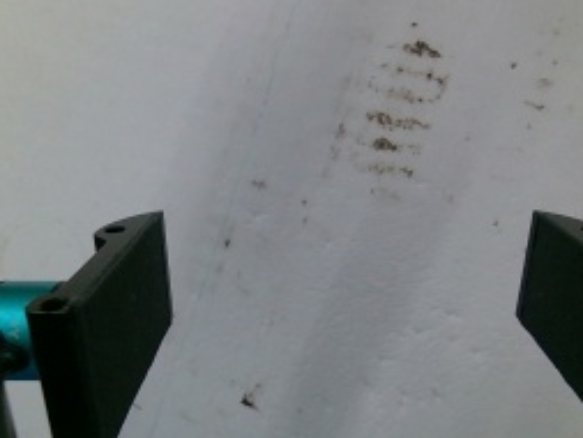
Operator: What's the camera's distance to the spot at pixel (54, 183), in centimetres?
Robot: roughly 26.1 cm
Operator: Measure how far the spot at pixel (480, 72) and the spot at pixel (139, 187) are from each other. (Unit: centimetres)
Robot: roughly 16.9 cm
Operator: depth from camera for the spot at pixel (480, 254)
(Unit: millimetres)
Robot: roughly 216 mm
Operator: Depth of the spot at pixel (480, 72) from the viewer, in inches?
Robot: roughly 8.6 in
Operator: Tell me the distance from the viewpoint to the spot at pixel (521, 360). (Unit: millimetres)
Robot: roughly 211 mm
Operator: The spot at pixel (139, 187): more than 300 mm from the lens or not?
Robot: no
